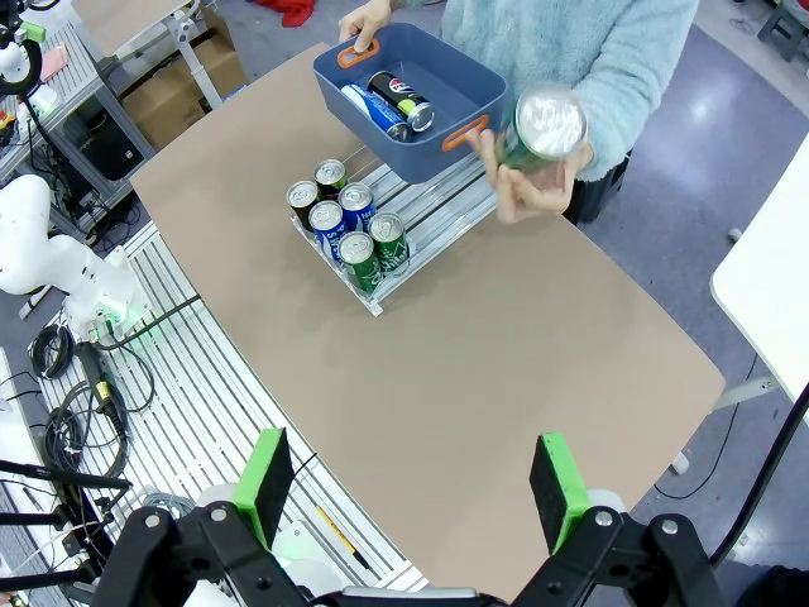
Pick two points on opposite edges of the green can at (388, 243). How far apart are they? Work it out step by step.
True size ≈ 4.5 cm
Endpoints: (376, 248), (405, 238)
Apparent size = √((405 - 376)² + (248 - 238)²) = 31 px
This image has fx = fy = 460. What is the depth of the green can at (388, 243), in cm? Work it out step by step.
Distance = focal length × true size / apparent size = 460 × 4.5 / 31 = 66.8 cm
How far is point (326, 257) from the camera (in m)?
0.765
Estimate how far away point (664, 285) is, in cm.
166.2
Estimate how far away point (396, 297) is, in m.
0.759
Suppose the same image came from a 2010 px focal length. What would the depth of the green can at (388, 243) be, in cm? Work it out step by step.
Distance = focal length × true size / apparent size = 2010 × 4.5 / 31 = 291.8 cm
